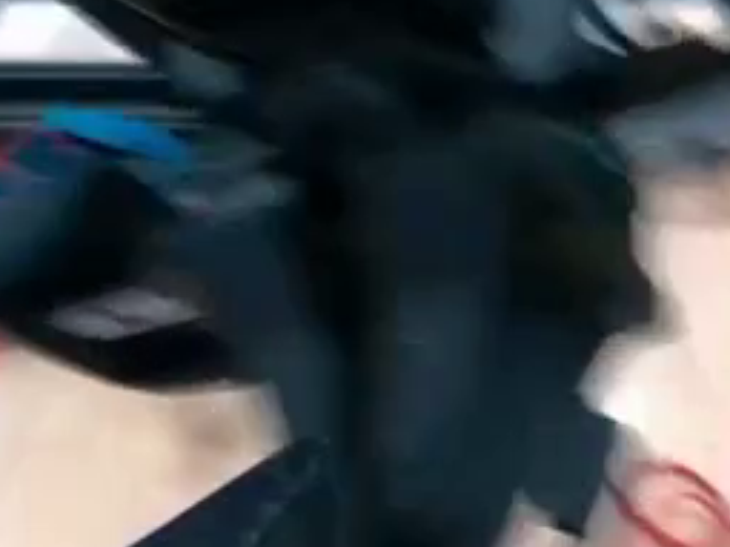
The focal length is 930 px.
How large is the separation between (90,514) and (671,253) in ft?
0.966

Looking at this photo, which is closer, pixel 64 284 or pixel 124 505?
pixel 64 284

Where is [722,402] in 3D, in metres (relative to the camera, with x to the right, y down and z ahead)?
(0.153, 0.055, 0.382)

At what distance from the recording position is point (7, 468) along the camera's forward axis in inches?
14.82

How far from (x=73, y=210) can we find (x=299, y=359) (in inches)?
2.33

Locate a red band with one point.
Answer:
[657, 531]

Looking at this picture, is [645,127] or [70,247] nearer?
[645,127]

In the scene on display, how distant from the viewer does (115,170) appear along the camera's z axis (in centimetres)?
18.2

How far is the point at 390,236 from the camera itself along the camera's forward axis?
0.136 meters

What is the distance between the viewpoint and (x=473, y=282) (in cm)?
13.1

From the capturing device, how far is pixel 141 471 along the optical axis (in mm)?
371

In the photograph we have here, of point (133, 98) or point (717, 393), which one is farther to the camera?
point (133, 98)

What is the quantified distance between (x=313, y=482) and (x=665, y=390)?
32.6cm

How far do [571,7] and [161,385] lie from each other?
0.126 m

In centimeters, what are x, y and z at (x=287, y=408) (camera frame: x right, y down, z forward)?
(-1.1, 2.0, 14.0)

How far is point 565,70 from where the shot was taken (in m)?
0.150

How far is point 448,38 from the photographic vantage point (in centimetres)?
15.0

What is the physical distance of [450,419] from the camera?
0.126 m
